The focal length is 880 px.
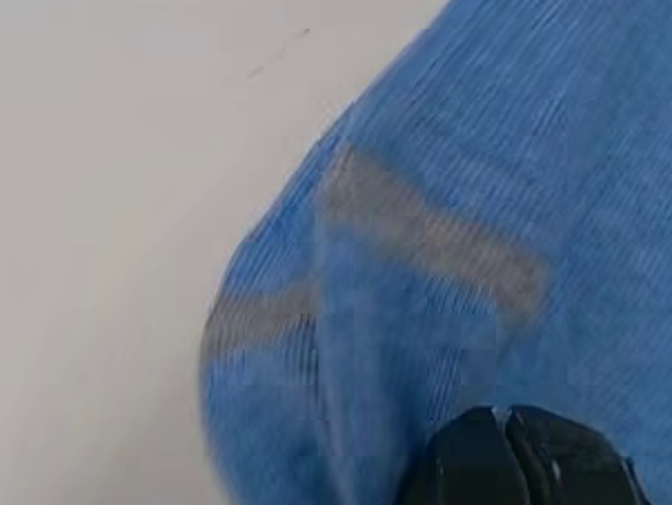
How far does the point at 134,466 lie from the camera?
3.87 inches

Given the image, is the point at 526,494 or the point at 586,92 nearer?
the point at 526,494

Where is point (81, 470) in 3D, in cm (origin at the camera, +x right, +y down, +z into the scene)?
(-2.8, 2.4, 9.8)

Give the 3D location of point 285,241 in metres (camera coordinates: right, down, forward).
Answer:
(-0.005, -0.001, 0.100)

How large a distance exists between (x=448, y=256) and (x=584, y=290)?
2.0cm

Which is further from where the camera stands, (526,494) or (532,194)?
(532,194)

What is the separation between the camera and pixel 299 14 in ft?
0.458

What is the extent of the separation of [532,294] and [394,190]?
20 mm

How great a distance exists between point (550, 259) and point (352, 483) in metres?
0.039

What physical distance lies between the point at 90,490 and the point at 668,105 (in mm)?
91

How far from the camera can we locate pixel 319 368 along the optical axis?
0.087m

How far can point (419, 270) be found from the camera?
0.303 ft

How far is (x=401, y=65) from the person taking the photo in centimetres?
11.0

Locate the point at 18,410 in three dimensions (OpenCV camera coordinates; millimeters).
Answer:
(-36, 18, 101)

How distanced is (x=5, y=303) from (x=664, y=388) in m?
0.080

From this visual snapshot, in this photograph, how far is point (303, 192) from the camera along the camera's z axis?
0.106m

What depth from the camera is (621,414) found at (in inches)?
3.84

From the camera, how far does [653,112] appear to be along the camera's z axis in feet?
0.390

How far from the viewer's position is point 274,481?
0.087m

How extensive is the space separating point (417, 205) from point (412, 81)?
18 mm
